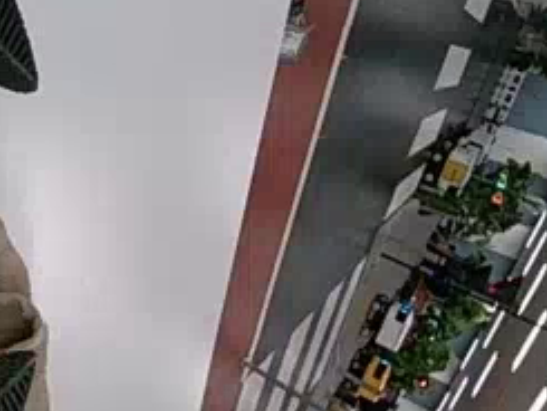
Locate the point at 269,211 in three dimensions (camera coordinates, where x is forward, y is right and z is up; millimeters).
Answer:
(3210, -38, -38)

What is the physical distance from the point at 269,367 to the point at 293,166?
2.104 metres

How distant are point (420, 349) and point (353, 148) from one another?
287.70 inches

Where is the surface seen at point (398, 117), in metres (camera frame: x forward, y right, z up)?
(5.007, 1.238, 0.883)

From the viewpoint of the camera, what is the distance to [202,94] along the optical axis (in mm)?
458

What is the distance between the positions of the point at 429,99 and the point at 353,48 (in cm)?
322.9

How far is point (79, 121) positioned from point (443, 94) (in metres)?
7.047

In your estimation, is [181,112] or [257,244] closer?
[181,112]

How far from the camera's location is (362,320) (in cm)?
807.4

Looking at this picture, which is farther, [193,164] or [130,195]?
[193,164]

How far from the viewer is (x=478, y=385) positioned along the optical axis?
9.804 m

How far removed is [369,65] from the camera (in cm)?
363.0

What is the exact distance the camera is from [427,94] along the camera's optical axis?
591.9cm

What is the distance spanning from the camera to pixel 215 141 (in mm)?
513

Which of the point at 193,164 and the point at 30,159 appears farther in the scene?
the point at 193,164

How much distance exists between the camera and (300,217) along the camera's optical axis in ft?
11.584

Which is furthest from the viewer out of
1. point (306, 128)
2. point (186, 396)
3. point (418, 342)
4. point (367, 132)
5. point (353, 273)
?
point (418, 342)

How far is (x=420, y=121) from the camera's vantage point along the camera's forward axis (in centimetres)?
610.5

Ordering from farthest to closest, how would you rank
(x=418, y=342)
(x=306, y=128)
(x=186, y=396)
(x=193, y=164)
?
1. (x=418, y=342)
2. (x=306, y=128)
3. (x=186, y=396)
4. (x=193, y=164)

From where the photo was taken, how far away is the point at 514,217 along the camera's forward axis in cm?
878.1

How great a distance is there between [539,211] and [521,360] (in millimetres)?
3754

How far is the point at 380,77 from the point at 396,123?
44.98 inches

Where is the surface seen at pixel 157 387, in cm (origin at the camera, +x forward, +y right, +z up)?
(61.4, -15.3, -23.8)
